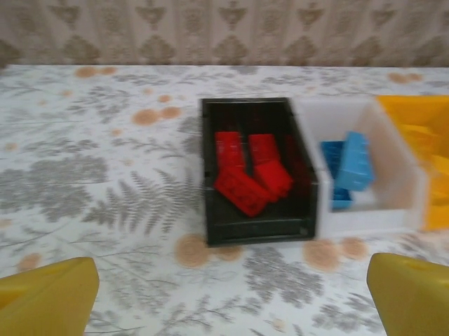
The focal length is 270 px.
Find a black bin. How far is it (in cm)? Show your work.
Pixel: (287, 220)
Edges: (204, 172), (313, 169)
Span in pixels = √((313 − 204)² + (172 − 169)²) = 109 px
Actual span ≈ 11.5 cm
Distance from the camera = focal length × actual span / span in pixels = 270 × 11.5 / 109 = 28.5 cm
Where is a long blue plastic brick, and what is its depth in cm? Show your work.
Pixel: (354, 176)
Edges: (351, 190), (365, 137)
Span in pixels = √((365 − 351)² + (190 − 137)²) = 55 px
Actual span ≈ 6.3 cm
Distance from the camera = focal length × actual span / span in pixels = 270 × 6.3 / 55 = 30.9 cm
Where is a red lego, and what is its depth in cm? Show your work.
Pixel: (236, 185)
Edges: (219, 171), (263, 208)
Span in pixels = √((263 − 219)² + (208 − 171)²) = 57 px
Actual span ≈ 7.0 cm
Distance from the camera = focal length × actual span / span in pixels = 270 × 7.0 / 57 = 33.2 cm
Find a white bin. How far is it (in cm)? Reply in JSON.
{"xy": [391, 192], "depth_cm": 33.8}
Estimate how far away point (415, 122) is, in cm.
40.9
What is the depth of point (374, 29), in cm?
52.4
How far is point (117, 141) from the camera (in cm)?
40.8
